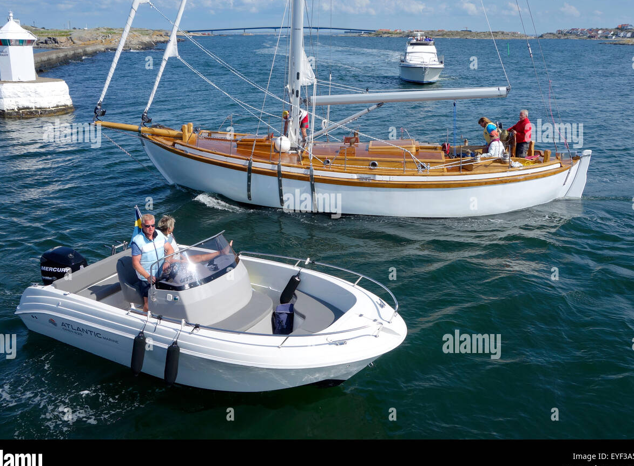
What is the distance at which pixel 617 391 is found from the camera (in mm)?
8550

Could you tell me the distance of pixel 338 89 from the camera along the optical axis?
40561 mm

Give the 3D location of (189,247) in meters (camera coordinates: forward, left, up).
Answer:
(8.27, 2.05, -0.24)

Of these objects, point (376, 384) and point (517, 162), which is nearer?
point (376, 384)

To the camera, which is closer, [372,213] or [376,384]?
[376,384]

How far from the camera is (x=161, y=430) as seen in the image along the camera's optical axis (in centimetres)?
765

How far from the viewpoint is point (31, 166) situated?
21090 millimetres

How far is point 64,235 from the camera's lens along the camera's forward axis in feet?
47.3

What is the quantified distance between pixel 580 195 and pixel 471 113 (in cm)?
1747

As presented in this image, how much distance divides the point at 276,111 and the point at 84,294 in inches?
956

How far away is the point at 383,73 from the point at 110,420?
172 ft

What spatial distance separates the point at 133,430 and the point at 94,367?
1.79 m

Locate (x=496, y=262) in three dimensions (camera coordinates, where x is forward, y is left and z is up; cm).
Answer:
(1322, -456, -75)

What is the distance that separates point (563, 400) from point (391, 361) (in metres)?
2.80

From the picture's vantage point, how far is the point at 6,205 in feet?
54.5

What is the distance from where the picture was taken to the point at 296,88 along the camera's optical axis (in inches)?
625

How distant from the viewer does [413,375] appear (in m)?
8.95

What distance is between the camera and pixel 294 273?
9.55 metres

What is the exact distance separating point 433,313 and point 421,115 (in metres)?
23.9

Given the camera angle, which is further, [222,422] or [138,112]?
[138,112]

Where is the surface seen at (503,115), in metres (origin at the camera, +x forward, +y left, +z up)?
(32.46, -11.66, 7.33)
